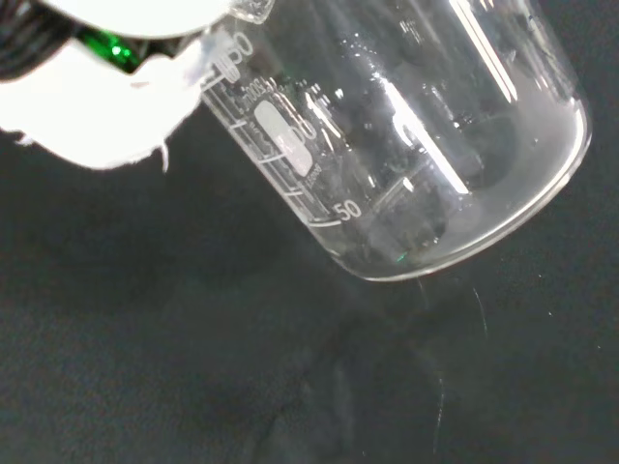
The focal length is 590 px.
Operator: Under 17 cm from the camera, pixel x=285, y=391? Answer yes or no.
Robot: no
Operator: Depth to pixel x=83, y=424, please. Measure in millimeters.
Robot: Pixel x=83, y=424 is at a depth of 261 mm.
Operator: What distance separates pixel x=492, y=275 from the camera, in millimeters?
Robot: The distance between the lens and pixel x=492, y=275 is 328 mm.
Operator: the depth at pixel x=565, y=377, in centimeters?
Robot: The camera sees pixel x=565, y=377 at a depth of 34.0 cm.
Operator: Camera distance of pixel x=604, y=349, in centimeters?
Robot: In camera coordinates, pixel x=604, y=349 has a depth of 34.9 cm.
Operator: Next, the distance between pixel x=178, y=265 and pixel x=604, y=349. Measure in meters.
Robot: The Euclidean distance from pixel x=178, y=265 to pixel x=604, y=349 measures 0.250 m.
